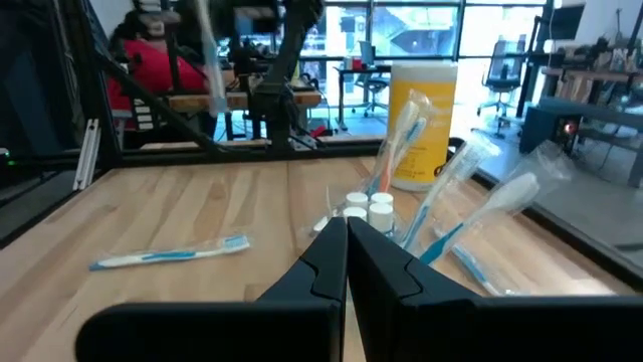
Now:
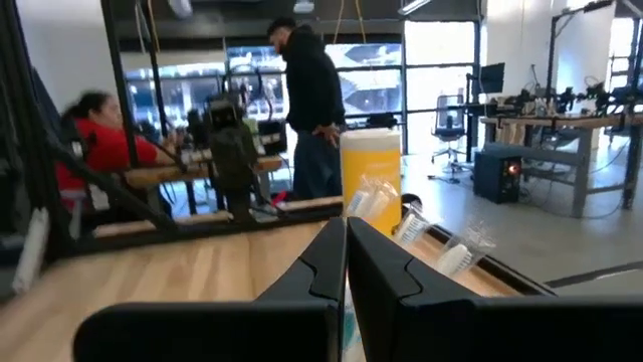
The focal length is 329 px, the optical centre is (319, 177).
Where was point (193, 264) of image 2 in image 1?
[233, 183]
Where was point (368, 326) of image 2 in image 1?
on the gripper
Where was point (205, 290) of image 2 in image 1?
[243, 209]
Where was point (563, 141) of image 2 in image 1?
[635, 101]
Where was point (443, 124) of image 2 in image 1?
[497, 73]
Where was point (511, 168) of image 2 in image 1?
[567, 127]
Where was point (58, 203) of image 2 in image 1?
[110, 117]
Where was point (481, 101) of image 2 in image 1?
[546, 49]
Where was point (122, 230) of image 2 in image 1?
[166, 147]
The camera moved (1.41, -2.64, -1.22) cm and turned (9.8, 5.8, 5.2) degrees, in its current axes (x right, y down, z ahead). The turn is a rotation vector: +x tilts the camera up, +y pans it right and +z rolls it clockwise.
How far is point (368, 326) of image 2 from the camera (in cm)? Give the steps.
Same point in image 1: it moves with the camera, so can't triangulate
Depth by eye ≈ 7.9 cm
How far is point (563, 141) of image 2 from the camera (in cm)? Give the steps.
Same point in image 1: (635, 101)
Lens distortion: small
Corrected for the turn = (635, 101) rotated by (-9.8, -5.8, -5.2) degrees = (564, 139)
Disparity in y = 139 − 141 = -2 px, too small to triangulate
Depth by eye ≈ 304.9 cm
